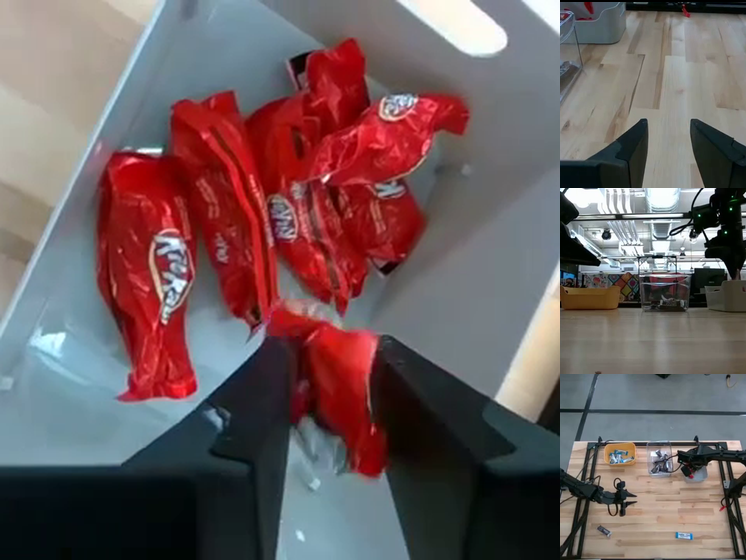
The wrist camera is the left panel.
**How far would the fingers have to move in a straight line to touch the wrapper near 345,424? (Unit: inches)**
About 0.6 in straight-line.

